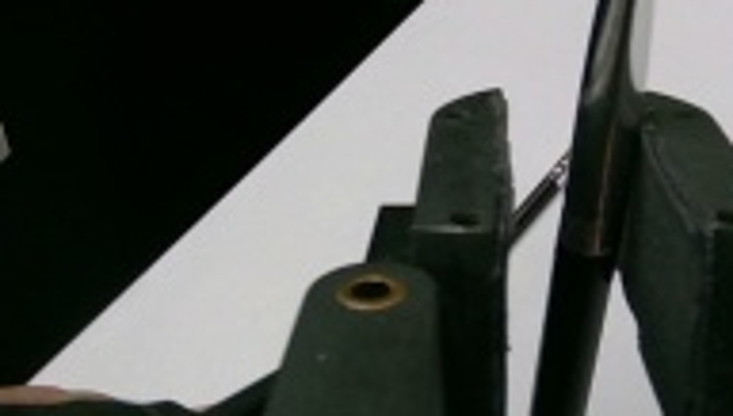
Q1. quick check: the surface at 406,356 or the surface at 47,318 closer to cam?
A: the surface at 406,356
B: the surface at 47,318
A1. A

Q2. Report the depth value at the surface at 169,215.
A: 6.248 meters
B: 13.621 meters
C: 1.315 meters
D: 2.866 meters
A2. C

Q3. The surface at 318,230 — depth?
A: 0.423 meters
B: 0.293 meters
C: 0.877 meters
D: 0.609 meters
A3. A

